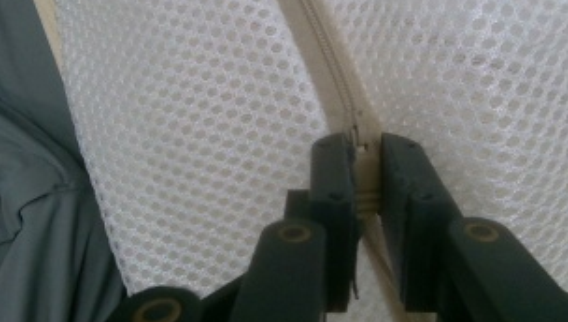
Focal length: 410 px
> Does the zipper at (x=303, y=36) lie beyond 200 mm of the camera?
no
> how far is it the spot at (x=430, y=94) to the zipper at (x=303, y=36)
It's about 35 mm.
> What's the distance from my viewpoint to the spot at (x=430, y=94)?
About 98 mm from the camera.
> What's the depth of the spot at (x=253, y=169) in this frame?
102 mm or so.
